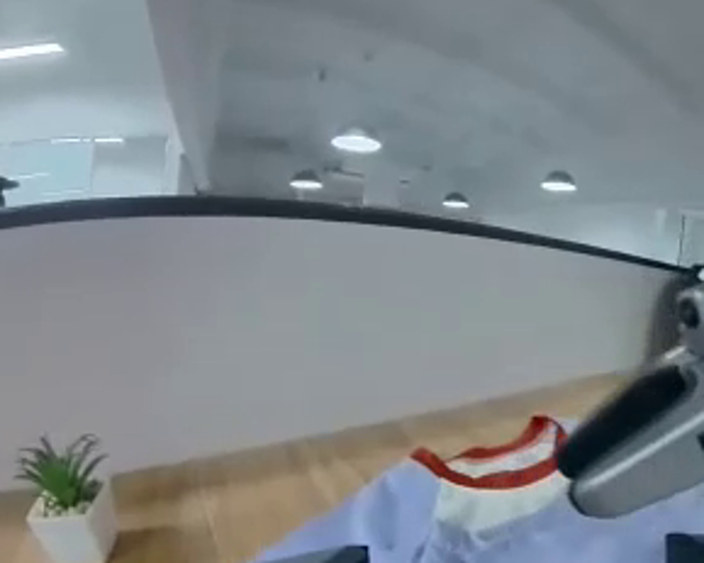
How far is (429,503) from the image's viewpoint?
0.253 metres

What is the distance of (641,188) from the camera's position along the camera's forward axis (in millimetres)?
4516

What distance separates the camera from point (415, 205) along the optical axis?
275.92 inches

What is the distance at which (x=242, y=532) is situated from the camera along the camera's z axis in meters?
0.254

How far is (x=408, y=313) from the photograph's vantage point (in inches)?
17.26

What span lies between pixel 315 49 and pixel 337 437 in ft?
15.409

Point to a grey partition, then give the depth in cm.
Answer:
(208, 325), 37.3 cm

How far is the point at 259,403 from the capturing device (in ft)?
1.282

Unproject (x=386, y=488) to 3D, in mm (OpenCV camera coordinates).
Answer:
(18, 168, 278)

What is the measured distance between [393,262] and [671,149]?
20.034 feet

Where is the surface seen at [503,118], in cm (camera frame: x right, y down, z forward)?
(204.0, -254.1, 517.7)

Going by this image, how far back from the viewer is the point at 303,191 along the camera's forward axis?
21.753 feet

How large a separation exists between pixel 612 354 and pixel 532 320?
26.3 centimetres

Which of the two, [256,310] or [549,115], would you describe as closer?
[256,310]

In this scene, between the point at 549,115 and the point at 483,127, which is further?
the point at 483,127

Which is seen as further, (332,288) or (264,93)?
(264,93)

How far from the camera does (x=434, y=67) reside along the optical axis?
4326 millimetres

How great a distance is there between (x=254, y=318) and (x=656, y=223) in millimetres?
6345
